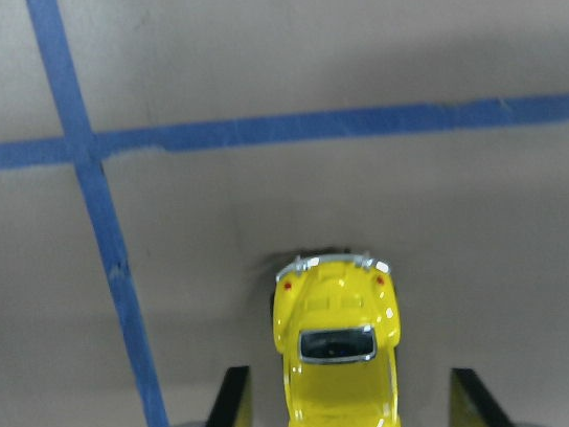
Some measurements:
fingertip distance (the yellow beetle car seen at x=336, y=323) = 2.3cm
